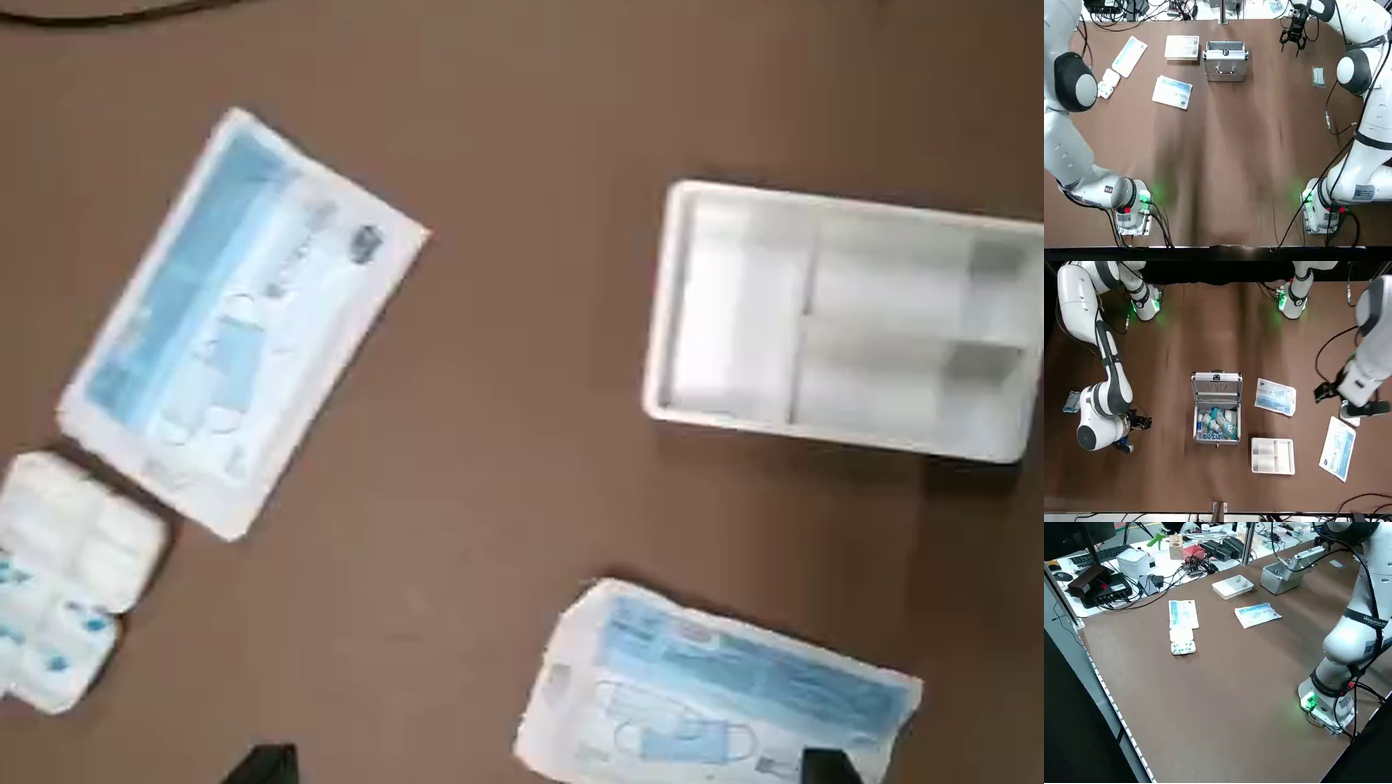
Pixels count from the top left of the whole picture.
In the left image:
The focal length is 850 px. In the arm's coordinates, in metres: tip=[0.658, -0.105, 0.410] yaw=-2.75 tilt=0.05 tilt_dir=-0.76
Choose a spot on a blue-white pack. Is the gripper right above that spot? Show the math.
Blue-white pack: pixel (711, 710)
Spot straight below the gripper: (611, 509)
Error right in the picture ~ 0.066 m
Error up in the picture ~ -0.131 m
Picture right, in the arm's axes = (cos(yaw), sin(yaw)) = (cos(-2.75), sin(-2.75)) = (-0.924, -0.382)
Picture up, in the arm's axes = (-sin(yaw), cos(yaw)) = (0.382, -0.924)
Move = error right * picture right + error up * picture up = 0.066 * (-0.924, -0.382) + (-0.131) * (0.382, -0.924) = (-0.111, 0.096) m
Target = tip + move = (0.658, -0.105) + (-0.111, 0.096) = (0.547, -0.009) m
Length of the move = sqrt((-0.111)**2 + 0.096**2) = 0.147 m
Lined up (within 0.02 m)? 0.147 >= 0.02, so no
